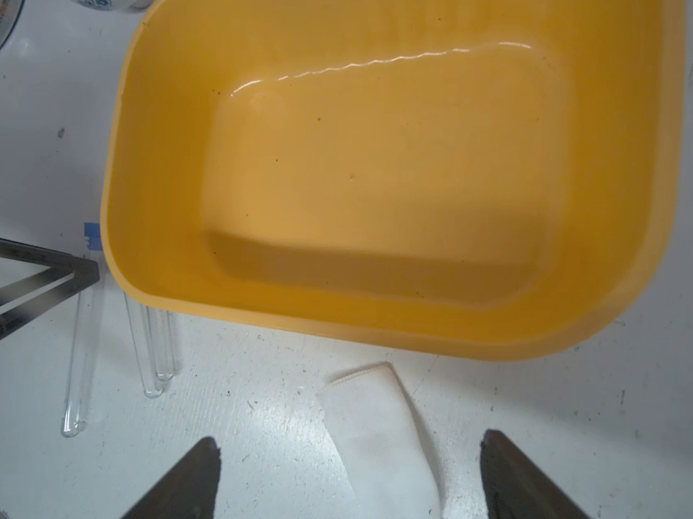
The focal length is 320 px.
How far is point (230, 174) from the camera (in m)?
0.224
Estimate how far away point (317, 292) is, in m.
0.190
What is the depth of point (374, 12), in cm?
16.1
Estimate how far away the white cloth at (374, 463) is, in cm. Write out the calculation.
True size ≈ 4.7 cm
Endpoints: (346, 475), (424, 445)
Apparent size = √((424 − 346)² + (475 − 445)²) = 84 px
Depth = focal length × true size ÷ apparent size = 320 × 4.7 ÷ 84 = 17.9 cm
